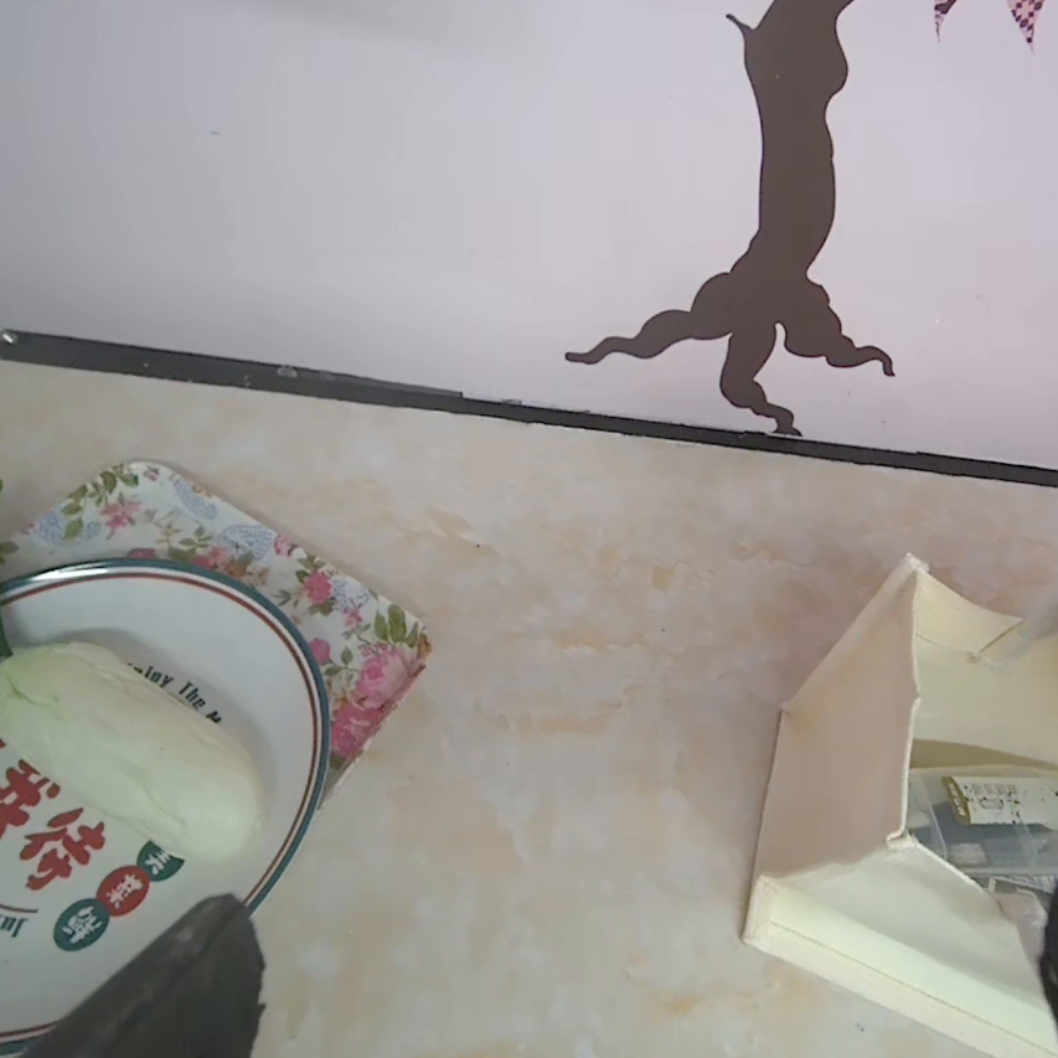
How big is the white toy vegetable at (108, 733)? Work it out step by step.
Real size ~ 12.5 cm
Endpoints: (3, 661), (255, 833)
Size in the image = sqrt((255 - 3)**2 + (833 - 661)**2) = 305 px
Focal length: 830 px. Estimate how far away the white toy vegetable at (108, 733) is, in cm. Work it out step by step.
Depth = focal length * real size / size in the image = 830 * 12.5 / 305 = 34.0 cm
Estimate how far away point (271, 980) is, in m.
0.34
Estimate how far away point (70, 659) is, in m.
0.35
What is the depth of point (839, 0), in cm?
46.6
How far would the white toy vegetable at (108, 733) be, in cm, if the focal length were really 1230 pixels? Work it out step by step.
Depth = focal length * real size / size in the image = 1230 * 12.5 / 305 = 50.4 cm
